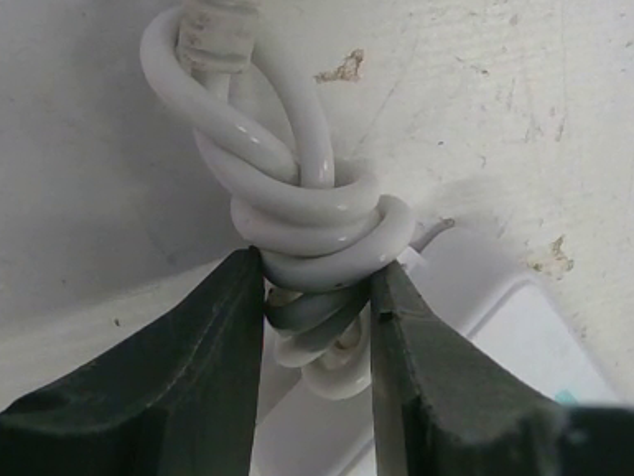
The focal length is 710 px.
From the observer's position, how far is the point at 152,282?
0.15m

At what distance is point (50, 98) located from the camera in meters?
0.13

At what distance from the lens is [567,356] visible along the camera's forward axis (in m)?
0.18

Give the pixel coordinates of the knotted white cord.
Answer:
(307, 211)

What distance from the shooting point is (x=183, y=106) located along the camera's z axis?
0.12 metres

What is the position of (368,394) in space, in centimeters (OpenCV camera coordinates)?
(1.2, 3.5, 16.3)

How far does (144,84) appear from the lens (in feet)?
0.43

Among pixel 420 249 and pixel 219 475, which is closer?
pixel 219 475

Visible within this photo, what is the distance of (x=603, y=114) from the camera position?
18.6cm

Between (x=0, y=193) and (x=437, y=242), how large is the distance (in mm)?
97

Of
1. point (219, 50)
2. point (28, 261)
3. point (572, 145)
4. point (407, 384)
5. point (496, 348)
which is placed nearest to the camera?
point (407, 384)

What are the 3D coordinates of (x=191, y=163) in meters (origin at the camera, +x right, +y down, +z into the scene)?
(-0.025, -0.015, 0.145)

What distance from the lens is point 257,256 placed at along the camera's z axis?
0.453ft

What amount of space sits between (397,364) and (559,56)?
0.365 feet

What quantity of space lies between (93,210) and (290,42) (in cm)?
5.1

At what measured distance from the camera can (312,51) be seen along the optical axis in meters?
0.14

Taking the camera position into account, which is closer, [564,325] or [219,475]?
[219,475]

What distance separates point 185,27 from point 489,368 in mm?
71
